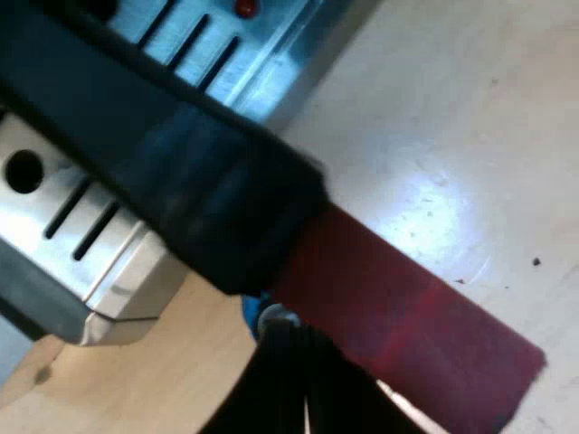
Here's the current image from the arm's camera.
**Question:** How far off is the point at (445, 249) from whoever took this picture? Reply in plain English.
**Answer:** Depth: 0.283 meters.

**Question:** Based on this photo, what's the distance between the point at (99, 224) and the point at (327, 70)? Reply in plain English.
**Answer:** Looks like 0.136 meters.

**Question:** Am I right that the point at (99, 224) is closer to the camera than the point at (533, 135), or not?
**Answer:** yes

**Question:** In terms of distance from the camera, does the point at (552, 394) exceed the point at (16, 289)?
**Answer:** yes

**Question:** How far would I have to move to get from the point at (359, 27) to the point at (552, 394) in a straight line? Reply in plain English.
**Answer:** My estimate is 0.212 meters.

**Question:** Depth reading at the point at (359, 27)? Reply in plain English.
**Answer:** Approximately 0.281 meters.

**Question:** Please compute the straight-line distance between the point at (16, 289) and the point at (533, 135). Reply in plain English.
**Answer:** It comes to 0.253 meters.

